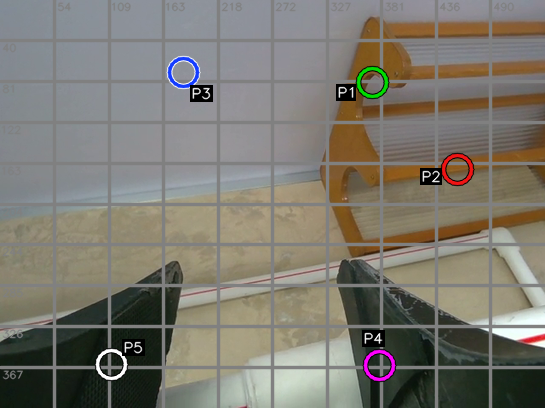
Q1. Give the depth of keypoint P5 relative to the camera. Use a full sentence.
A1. The photo places keypoint P5 at a depth of 8.8 cm.

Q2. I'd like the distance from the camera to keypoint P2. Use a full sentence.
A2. The camera sees keypoint P2 at a depth of 51.0 cm.

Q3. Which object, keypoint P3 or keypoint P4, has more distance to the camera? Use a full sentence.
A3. From the camera's viewpoint, the farther of keypoint P3 and keypoint P4 is keypoint P3.

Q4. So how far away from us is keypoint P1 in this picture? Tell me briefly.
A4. Keypoint P1 is at a depth of 52.9 cm.

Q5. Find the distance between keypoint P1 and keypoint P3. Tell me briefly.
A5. Straight-line distance, keypoint P1 to keypoint P3: 26.6 cm.

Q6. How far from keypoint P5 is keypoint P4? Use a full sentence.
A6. A straight line from keypoint P4 to keypoint P5 would be 7.6 cm long.

